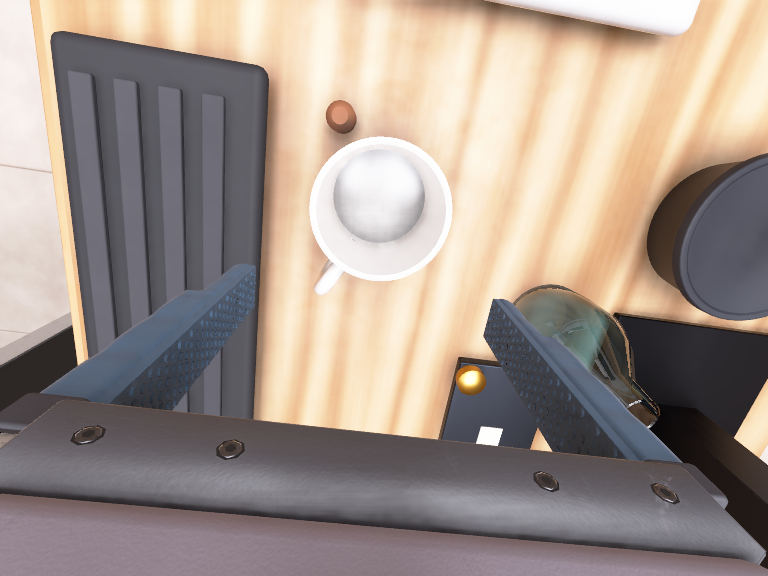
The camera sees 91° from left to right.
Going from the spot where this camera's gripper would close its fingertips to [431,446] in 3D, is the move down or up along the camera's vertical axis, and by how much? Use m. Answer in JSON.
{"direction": "down", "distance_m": 0.024}

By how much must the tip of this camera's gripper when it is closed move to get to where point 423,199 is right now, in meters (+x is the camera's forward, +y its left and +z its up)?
(0.115, -0.039, 0.084)

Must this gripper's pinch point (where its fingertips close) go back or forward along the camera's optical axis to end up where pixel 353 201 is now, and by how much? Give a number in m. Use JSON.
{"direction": "forward", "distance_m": 0.114}

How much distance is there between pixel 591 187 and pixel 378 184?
0.19 metres

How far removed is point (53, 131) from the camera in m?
0.30

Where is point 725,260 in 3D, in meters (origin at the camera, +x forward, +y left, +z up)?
(0.299, -0.271, 0.022)

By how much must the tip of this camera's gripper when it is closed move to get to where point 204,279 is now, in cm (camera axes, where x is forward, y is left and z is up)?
(10.2, 14.3, 1.5)

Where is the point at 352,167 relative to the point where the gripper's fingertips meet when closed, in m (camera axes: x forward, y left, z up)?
(0.105, 0.021, 0.108)

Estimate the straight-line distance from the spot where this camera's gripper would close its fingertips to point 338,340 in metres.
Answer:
0.17

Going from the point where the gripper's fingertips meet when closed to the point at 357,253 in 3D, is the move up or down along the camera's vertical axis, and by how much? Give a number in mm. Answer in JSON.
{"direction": "up", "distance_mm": 34}

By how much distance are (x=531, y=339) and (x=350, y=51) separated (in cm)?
25.7

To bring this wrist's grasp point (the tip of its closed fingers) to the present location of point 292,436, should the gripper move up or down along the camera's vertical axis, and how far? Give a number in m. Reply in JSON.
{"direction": "down", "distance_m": 0.021}

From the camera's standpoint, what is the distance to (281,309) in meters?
0.36

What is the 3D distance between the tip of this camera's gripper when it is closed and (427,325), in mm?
171

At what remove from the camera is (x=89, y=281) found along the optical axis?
31.5 cm

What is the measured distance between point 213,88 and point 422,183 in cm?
17.1

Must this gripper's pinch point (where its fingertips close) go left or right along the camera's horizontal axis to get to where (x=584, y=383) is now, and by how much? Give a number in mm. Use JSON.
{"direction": "right", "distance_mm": 75}

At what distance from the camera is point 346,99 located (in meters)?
0.30

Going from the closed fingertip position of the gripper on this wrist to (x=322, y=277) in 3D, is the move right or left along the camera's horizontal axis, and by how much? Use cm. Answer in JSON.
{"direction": "left", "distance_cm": 3.8}

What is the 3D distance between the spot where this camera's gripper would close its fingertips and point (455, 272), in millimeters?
163
